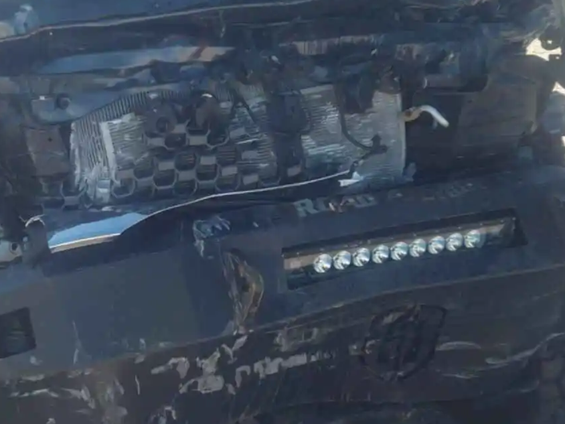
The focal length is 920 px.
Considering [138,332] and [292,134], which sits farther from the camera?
[292,134]

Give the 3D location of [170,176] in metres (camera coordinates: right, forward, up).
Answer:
(-0.29, 2.38, 0.09)

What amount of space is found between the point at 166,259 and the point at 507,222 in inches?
36.5

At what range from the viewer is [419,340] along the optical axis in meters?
2.48

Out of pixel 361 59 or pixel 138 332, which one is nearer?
pixel 138 332

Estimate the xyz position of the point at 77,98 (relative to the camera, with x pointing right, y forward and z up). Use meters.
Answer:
(-0.52, 2.28, 0.29)

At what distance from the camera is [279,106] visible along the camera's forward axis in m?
2.48

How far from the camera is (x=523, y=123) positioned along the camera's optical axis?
287 cm

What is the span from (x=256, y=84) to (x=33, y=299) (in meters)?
0.84

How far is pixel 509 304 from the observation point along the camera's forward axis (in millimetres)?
2467

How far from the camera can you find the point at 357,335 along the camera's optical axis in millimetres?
2382

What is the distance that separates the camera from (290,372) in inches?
92.7

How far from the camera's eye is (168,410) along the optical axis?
2.22m

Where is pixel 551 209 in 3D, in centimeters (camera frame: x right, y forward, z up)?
(69, 250, 1)

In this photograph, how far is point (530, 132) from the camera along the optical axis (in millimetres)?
2926

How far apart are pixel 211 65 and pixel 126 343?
0.80 m

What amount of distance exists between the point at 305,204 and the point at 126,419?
693 millimetres

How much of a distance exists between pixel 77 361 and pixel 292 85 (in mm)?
943

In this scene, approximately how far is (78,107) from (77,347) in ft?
2.05

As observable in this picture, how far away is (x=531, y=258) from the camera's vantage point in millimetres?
2428
